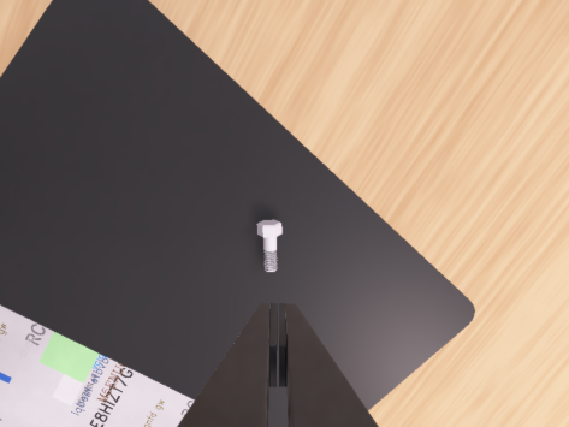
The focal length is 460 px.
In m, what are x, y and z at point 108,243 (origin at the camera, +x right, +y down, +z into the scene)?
(-0.107, 0.019, 0.278)

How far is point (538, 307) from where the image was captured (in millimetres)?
294

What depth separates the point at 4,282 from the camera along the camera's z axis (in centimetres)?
28.3

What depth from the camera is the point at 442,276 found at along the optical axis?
287 millimetres

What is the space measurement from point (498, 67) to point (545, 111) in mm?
37

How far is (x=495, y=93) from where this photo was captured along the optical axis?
26.0cm

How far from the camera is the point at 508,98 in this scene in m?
0.26

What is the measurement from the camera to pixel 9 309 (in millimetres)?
287

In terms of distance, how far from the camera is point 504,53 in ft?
0.84

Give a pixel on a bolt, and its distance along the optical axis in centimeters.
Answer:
[270,242], 26.9 centimeters

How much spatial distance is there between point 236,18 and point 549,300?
252mm

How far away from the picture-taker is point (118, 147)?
263mm

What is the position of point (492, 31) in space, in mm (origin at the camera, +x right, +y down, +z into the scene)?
(109, -95, 252)

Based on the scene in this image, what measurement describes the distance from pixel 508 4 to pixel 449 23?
3.1 cm

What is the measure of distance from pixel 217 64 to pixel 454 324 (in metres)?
0.21
